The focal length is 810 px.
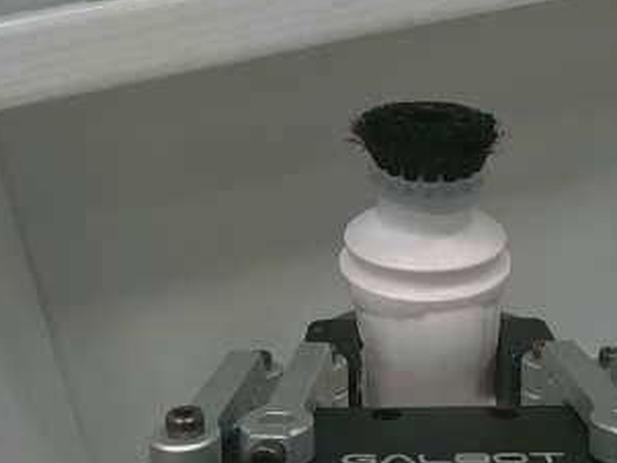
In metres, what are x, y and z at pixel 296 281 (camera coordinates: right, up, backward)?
(-0.004, -0.017, -0.291)

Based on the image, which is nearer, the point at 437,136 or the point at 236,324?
the point at 437,136

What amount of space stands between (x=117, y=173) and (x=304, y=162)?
0.203 feet

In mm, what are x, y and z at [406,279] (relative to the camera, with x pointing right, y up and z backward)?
(22, -10, -177)

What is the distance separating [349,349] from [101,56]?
0.086 metres

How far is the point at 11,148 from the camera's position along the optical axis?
25.7 cm

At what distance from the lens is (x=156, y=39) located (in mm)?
170

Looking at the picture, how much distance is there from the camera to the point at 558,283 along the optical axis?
312 millimetres

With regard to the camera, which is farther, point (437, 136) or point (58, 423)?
point (58, 423)

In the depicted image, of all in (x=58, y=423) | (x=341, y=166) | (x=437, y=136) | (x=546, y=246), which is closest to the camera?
(x=437, y=136)

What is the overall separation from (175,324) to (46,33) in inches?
5.56

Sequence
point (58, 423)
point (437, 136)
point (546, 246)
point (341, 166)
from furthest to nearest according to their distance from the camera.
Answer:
point (546, 246)
point (341, 166)
point (58, 423)
point (437, 136)

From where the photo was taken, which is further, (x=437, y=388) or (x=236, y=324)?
(x=236, y=324)

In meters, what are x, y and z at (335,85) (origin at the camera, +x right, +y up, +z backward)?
(0.009, 0.050, -0.272)

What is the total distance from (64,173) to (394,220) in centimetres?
12.9

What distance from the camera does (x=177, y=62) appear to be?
172 millimetres

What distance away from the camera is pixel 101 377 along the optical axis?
0.286m

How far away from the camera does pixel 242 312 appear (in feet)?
0.952

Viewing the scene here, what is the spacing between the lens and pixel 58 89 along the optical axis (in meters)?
0.169

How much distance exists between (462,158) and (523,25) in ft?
0.427

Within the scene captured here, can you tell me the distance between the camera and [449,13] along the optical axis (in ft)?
0.589

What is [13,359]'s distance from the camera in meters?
0.224

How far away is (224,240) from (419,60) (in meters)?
0.092
